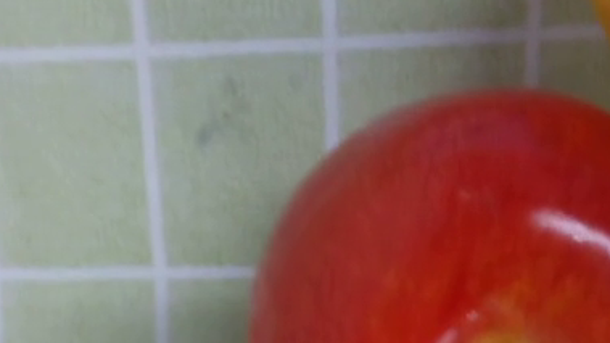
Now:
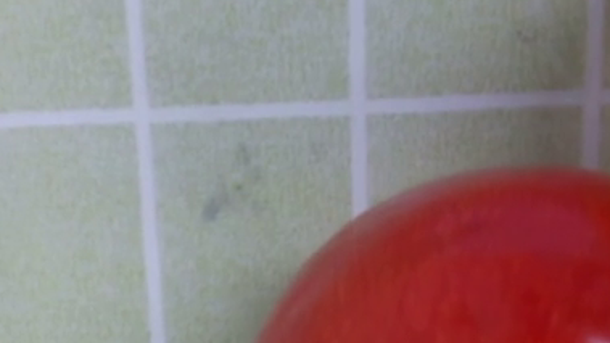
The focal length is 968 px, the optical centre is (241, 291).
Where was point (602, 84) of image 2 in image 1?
[542, 22]
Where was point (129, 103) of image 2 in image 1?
[131, 40]
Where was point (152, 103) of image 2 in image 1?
[150, 40]
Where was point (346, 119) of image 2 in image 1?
[320, 55]
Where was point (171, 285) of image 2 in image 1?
[169, 204]
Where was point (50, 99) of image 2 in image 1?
[62, 38]
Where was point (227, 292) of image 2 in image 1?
[218, 210]
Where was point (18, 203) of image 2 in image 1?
[35, 132]
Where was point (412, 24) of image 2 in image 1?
out of view
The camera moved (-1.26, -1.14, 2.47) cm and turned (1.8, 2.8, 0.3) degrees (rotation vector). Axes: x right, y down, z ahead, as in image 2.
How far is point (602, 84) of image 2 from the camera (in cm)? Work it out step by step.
In image 1: (542, 22)
Lens distortion: small
Without the rotation = (542, 22) rotated by (-1.8, -2.8, -0.3) degrees = (487, 57)
Parallax in x = 487 - 602 = -115 px
Pixels from centre = 487 - 241 = 246 px
Depth = (focal length * move right - pixels from centre * move ahead) / parallax = (968 * (-1.26) - 246 * 2.47) / (-115) = (-1219.68 - 607.62) / (-115) = -1827.3 / (-115) = 15.9 cm
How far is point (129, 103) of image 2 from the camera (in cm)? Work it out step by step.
In image 1: (131, 40)
Lens distortion: small
Without the rotation = (131, 40) rotated by (-1.8, -2.8, -0.3) degrees = (83, 71)
Parallax in x = 83 - 129 = -46 px
Pixels from centre = 83 - 241 = -158 px
Depth = (focal length * move right - pixels from centre * move ahead) / parallax = (968 * (-1.26) - (-158) * 2.47) / (-46) = (-1219.68 - (-390.26)) / (-46) = -829.42 / (-46) = 18.0 cm
